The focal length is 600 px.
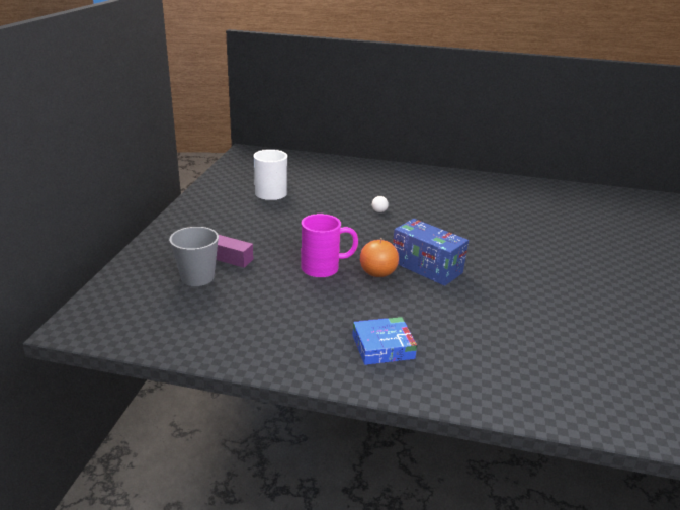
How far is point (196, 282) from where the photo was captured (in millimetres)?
1086

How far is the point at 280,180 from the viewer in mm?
1409

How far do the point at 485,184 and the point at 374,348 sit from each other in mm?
791

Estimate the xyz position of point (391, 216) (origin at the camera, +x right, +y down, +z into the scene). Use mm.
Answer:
(117, -90, 1378)

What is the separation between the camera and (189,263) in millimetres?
1057

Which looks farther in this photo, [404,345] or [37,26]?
[37,26]

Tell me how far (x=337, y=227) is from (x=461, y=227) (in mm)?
366

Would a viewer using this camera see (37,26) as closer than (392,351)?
No

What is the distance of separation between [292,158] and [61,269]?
2.192ft

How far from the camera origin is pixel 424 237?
113.8cm

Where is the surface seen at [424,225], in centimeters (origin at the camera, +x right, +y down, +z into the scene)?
(16.6, -5.9, 118.1)

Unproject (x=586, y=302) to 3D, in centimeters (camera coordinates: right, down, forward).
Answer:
(45.1, 8.6, 110.7)

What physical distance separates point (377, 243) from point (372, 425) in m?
0.787

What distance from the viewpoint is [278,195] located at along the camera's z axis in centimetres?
142.5

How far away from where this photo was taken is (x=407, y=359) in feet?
3.085

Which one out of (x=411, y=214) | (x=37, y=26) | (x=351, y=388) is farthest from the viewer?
(x=411, y=214)

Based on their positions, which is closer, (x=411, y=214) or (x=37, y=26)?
(x=37, y=26)

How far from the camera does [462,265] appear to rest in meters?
1.160

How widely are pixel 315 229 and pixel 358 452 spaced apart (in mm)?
760

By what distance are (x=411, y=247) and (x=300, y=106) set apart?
685 millimetres

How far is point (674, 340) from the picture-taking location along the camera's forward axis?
1019 mm

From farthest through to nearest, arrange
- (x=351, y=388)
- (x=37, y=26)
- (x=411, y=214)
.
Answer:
(x=411, y=214), (x=37, y=26), (x=351, y=388)

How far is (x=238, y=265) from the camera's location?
1.158 metres
